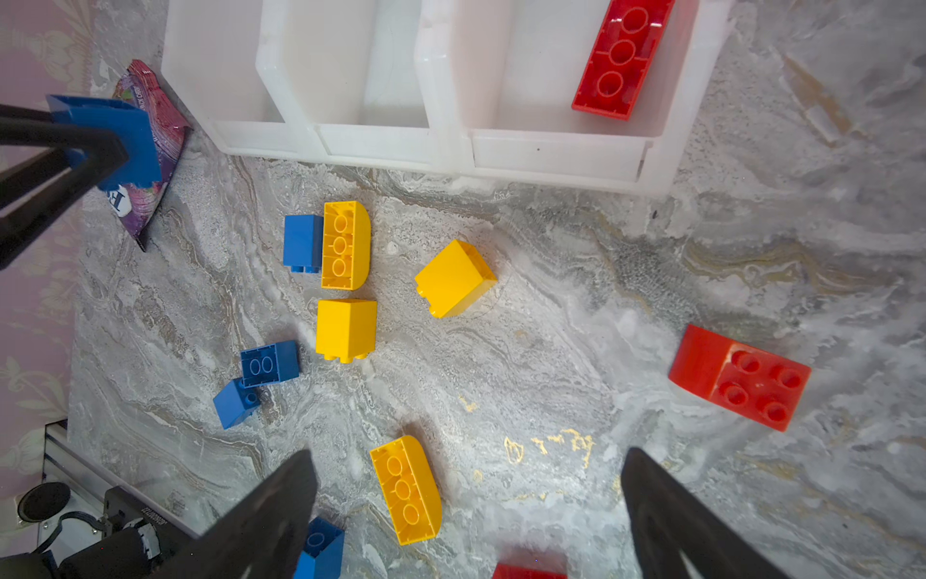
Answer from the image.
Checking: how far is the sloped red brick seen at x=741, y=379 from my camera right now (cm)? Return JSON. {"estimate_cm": 16.3}
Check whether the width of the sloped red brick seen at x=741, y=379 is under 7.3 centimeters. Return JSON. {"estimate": true}
